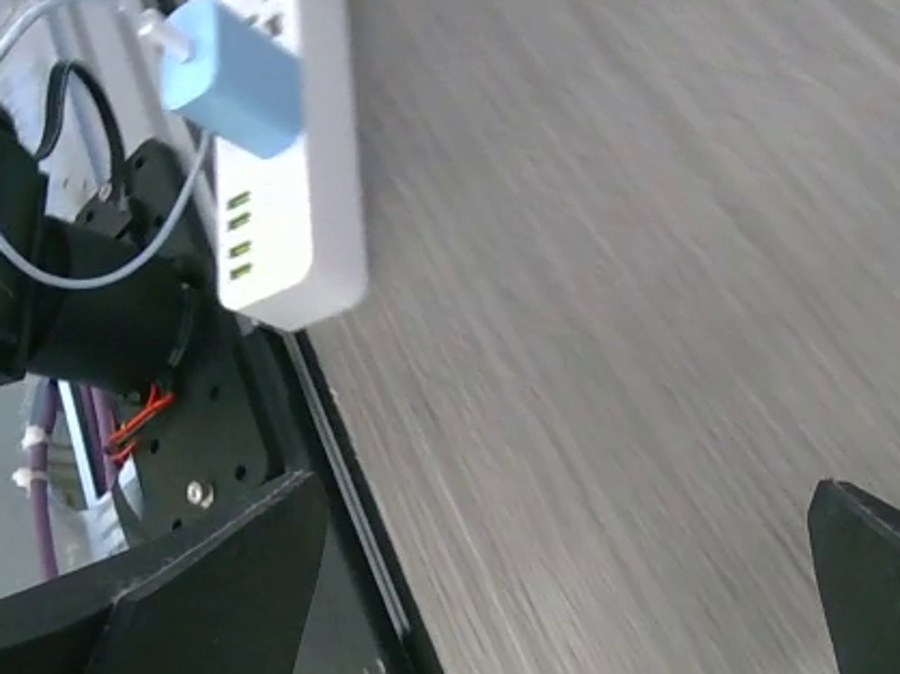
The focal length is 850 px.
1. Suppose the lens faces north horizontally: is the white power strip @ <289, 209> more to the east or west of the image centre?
west
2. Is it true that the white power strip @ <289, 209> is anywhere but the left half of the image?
no
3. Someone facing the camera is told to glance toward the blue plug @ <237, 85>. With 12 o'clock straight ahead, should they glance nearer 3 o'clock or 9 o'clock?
3 o'clock
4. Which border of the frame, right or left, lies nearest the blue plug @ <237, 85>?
left
